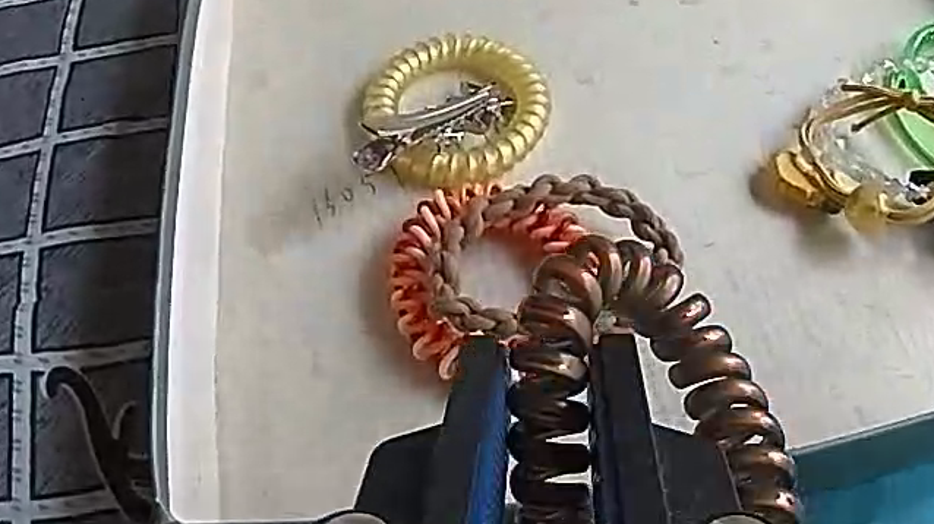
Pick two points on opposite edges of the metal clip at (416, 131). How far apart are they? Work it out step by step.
Physical span ~ 4.7 cm
Opposite edges: (353, 153), (512, 98)
Span in the image = sqrt((512 - 353)**2 + (153 - 98)**2) = 168 px
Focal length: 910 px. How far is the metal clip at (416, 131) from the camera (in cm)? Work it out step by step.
Distance from the camera = focal length * physical span / span in the image = 910 * 4.7 / 168 = 25.5 cm
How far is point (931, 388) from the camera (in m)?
0.208
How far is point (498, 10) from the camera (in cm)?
29.6
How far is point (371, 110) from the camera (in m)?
0.250
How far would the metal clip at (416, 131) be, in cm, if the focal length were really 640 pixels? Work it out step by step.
Distance from the camera = focal length * physical span / span in the image = 640 * 4.7 / 168 = 17.9 cm
